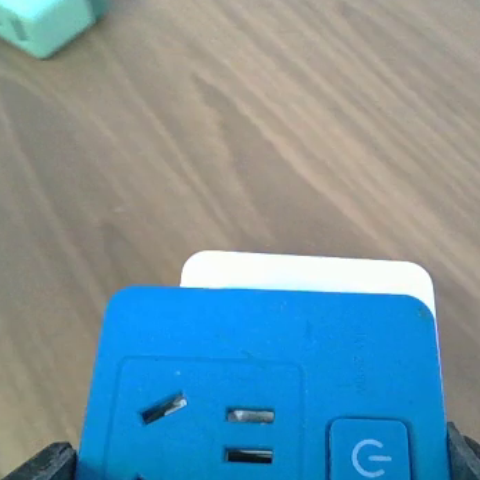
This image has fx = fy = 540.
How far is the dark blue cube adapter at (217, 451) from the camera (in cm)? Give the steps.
True span ~ 5.7 cm
Opposite edges: (80, 451), (446, 451)
Apparent span = 446 - 80 = 366 px
Depth = focal length * true span / apparent span = 540 * 5.7 / 366 = 8.4 cm
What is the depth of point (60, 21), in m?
0.242
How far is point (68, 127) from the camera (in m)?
0.232
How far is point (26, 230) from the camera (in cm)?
20.8
